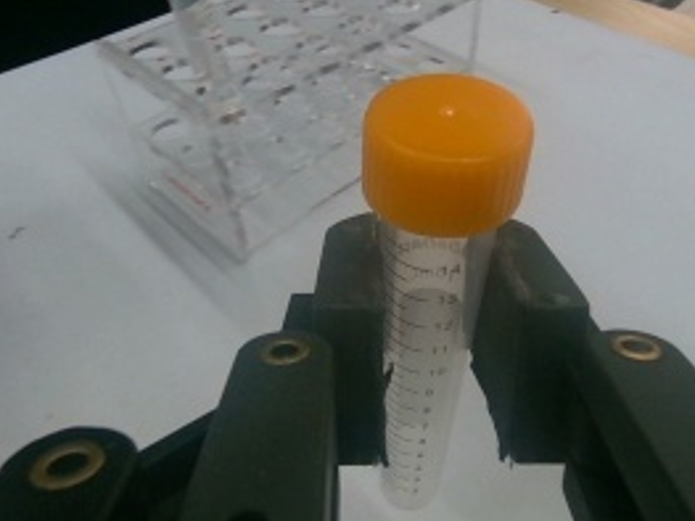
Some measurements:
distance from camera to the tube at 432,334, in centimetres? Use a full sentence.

In camera coordinates, the tube at 432,334 has a depth of 8.7 cm.

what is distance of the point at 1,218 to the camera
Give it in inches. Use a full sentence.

Seen from the camera, the point at 1,218 lies at a depth of 11.0 in.

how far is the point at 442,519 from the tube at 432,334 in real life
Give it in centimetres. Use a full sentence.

Taking depth into account, the tube at 432,334 and the point at 442,519 are 11.1 cm apart.

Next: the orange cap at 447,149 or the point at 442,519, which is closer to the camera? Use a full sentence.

Measured from the camera, the closer of the orange cap at 447,149 and the point at 442,519 is the orange cap at 447,149.

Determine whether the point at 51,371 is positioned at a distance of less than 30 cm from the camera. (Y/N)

Y

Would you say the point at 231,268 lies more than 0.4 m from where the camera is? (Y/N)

N

